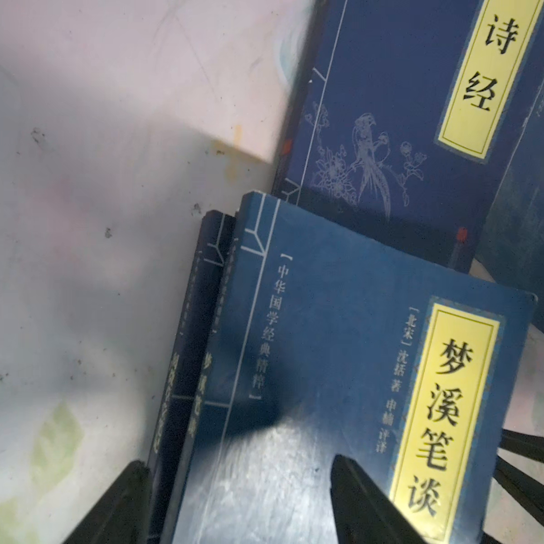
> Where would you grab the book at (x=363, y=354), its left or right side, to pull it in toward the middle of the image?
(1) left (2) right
1
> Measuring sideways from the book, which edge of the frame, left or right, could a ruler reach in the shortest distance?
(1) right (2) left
1
